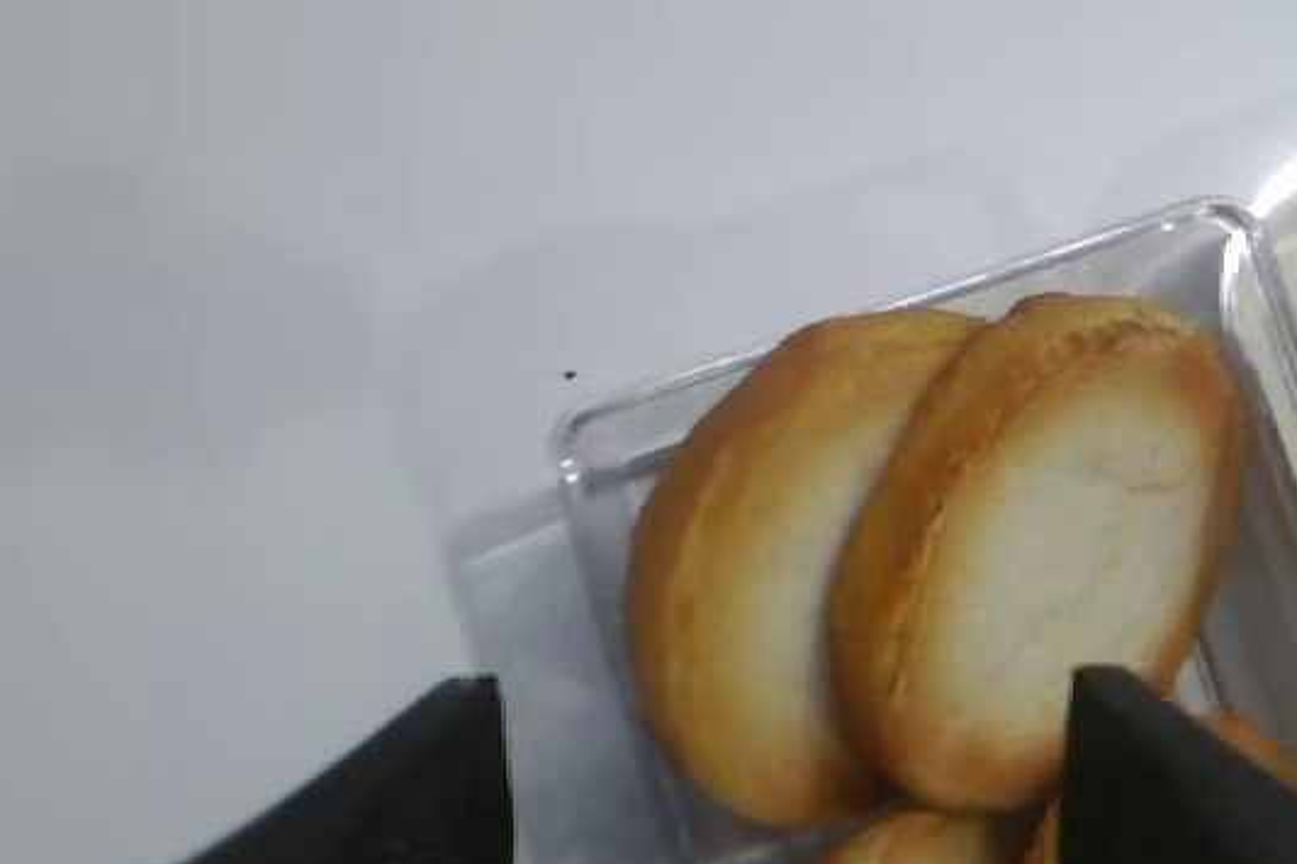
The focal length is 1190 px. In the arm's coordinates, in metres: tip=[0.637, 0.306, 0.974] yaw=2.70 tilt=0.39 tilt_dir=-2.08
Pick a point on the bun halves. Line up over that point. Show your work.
Bun halves: at (942, 570)
Going straight down, the gripper lands at: (764, 707)
Error right in the image ~ 0.028 m
Error up in the image ~ 0.022 m
Image right, in the arm's axes = (cos(yaw), sin(yaw)) = (cos(2.70), sin(2.70)) = (-0.904, 0.427)
Image up, in the arm's axes = (-sin(yaw), cos(yaw)) = (-0.427, -0.904)
Move = error right * image right + error up * image up = 0.028 * (-0.904, 0.427) + 0.022 * (-0.427, -0.904) = (-0.035, -0.008) m
New position = tip + move = (0.637, 0.306) + (-0.035, -0.008) = (0.602, 0.298) m
Length of the move = sqrt((-0.035)**2 + (-0.008)**2) = 0.036 m
Already lined up (within 0.02 m)? 0.036 >= 0.02, so no
